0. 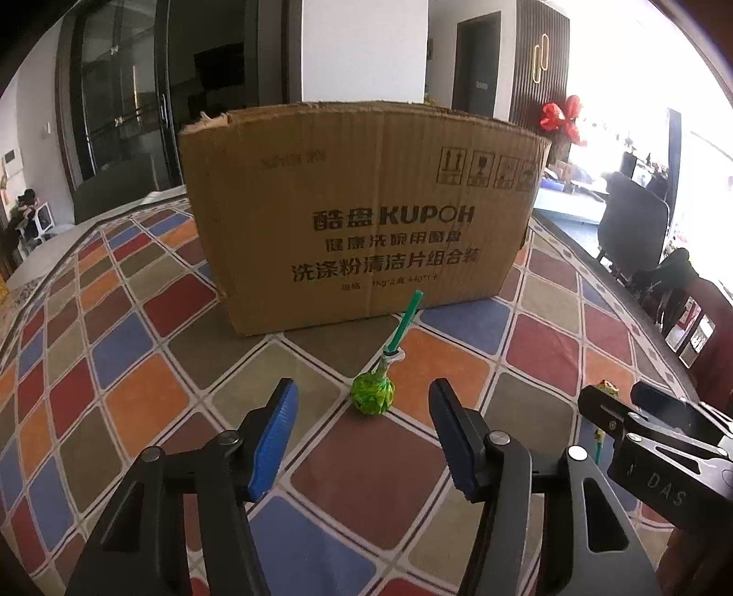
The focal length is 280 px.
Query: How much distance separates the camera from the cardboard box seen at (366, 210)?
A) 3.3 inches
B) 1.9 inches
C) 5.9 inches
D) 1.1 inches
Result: C
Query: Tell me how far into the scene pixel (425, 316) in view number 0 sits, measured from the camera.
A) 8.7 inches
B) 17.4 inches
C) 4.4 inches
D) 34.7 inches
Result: A
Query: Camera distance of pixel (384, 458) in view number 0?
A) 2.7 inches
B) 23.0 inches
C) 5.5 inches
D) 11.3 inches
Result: C
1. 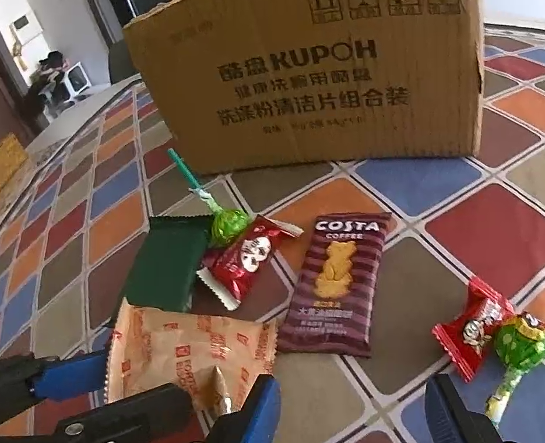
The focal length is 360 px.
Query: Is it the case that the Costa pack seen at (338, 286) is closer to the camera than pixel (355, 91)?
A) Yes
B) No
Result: A
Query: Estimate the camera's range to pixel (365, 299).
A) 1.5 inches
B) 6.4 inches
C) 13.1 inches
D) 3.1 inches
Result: B
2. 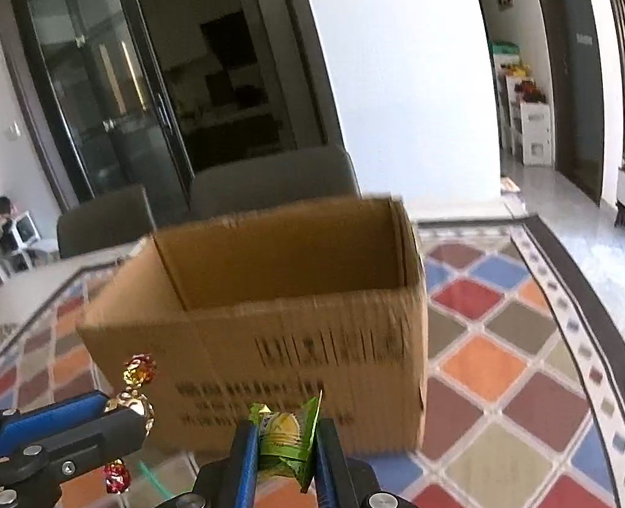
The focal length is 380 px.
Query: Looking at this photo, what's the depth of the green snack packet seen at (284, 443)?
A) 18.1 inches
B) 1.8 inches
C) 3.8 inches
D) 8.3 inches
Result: C
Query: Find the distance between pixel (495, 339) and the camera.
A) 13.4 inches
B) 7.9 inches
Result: A
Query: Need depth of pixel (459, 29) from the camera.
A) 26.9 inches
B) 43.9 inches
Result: B
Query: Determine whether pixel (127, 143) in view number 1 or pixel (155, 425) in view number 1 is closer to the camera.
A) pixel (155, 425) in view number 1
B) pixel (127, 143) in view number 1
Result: A
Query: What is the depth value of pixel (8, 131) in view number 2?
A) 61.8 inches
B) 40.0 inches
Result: A
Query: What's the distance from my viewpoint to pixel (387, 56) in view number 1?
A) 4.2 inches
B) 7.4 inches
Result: B
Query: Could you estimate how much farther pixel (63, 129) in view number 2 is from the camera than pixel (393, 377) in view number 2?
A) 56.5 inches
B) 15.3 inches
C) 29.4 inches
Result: A
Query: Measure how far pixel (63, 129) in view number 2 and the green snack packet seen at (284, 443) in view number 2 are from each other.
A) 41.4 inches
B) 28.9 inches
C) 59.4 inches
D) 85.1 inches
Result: D
